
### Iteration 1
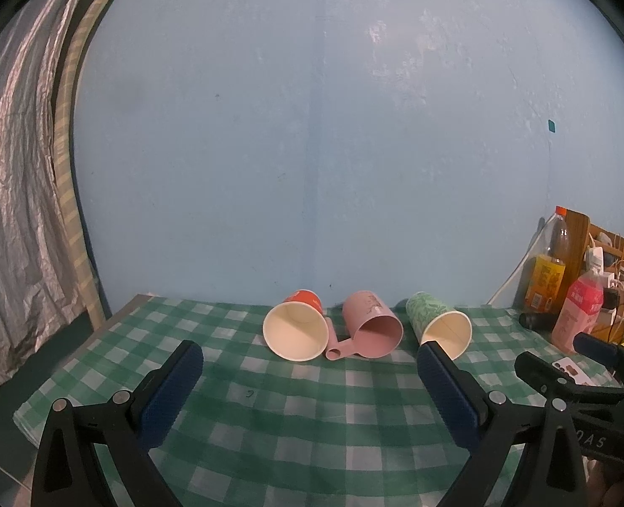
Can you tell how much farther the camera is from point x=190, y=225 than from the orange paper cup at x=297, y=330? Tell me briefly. by 7.9 cm

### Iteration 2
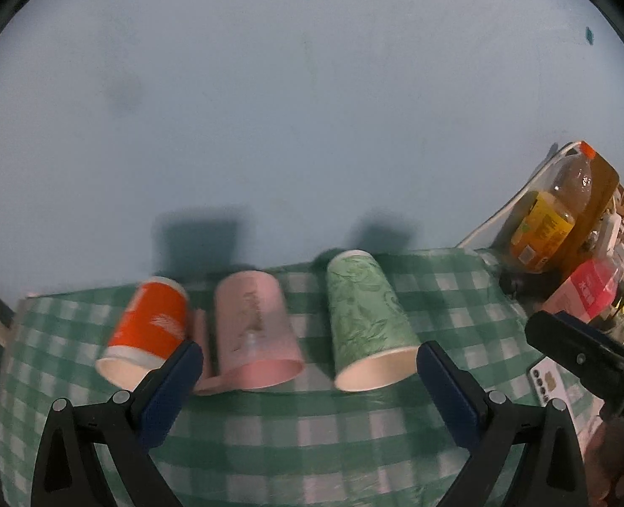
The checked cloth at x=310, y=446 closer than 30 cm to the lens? Yes
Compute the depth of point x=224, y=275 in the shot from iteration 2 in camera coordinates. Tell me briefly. The camera is 31.5 cm from point x=224, y=275 in the shot from iteration 2.

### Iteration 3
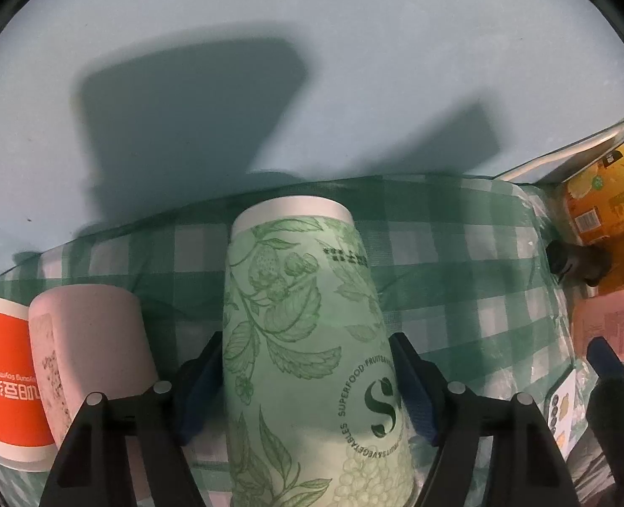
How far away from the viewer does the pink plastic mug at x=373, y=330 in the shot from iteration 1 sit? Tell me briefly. 38.7 cm, roughly.
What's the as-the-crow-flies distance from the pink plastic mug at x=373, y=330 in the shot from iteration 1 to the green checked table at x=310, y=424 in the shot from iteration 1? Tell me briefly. Approximately 19.4 cm.

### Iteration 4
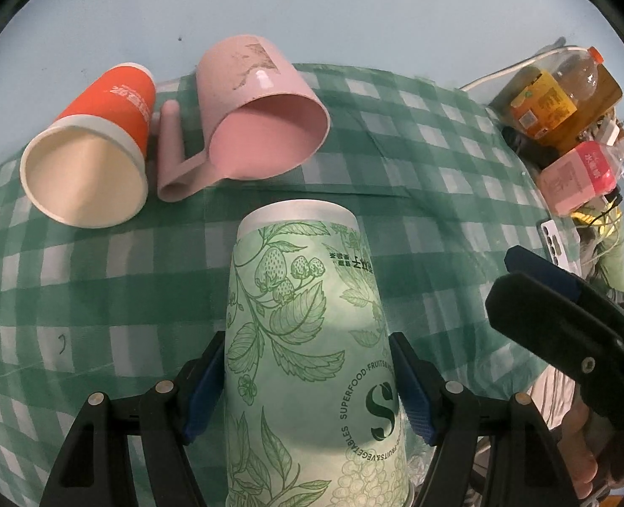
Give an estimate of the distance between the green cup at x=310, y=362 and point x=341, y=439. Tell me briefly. Straight line: 2.6 cm.

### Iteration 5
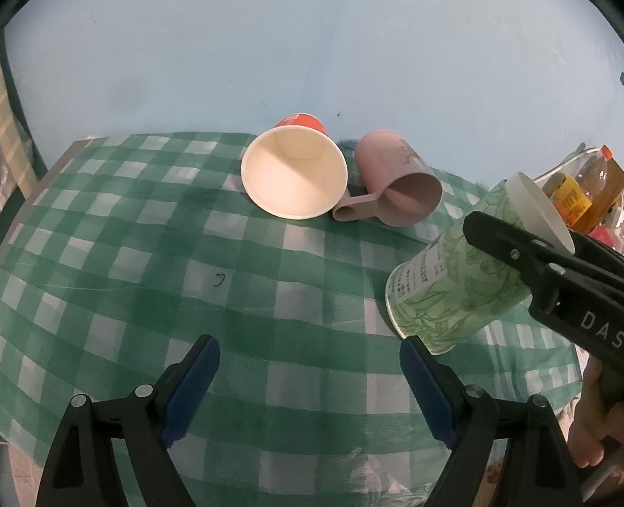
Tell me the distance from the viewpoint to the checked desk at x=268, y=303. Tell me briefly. The checked desk at x=268, y=303 sits about 18.2 cm away.
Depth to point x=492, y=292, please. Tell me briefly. Approximately 12.1 cm.
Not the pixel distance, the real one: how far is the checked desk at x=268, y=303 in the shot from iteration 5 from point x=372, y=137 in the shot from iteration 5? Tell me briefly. Just about 20.9 cm.
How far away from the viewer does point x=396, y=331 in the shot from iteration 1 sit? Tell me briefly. Point x=396, y=331 in the shot from iteration 1 sits about 35.2 cm away.
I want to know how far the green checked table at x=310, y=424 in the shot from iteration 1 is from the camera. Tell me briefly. 23.2 cm from the camera.
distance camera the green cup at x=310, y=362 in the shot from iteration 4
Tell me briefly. I'd say 7.2 cm.
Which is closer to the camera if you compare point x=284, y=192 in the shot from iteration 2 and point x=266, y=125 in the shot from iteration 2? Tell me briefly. Point x=266, y=125 in the shot from iteration 2 sits closer.
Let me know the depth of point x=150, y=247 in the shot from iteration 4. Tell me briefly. Around 14.0 cm.
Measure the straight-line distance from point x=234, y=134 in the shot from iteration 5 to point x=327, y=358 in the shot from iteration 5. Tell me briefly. roughly 29.4 cm
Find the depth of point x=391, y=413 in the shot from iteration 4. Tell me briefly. 7.3 cm.
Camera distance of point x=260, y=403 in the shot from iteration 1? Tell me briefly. I'd estimate 25.5 cm.
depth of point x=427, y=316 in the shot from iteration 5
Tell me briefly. I'd estimate 16.2 cm.
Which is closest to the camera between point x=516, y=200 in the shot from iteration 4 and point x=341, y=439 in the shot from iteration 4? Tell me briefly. That's point x=341, y=439 in the shot from iteration 4.
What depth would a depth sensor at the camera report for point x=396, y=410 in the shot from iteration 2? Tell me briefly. Depth: 21.7 cm.
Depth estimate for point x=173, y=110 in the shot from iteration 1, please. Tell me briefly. Looks like 37.6 cm.
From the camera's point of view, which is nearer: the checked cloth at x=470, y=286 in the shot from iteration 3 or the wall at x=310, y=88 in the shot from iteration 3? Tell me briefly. The wall is closer.
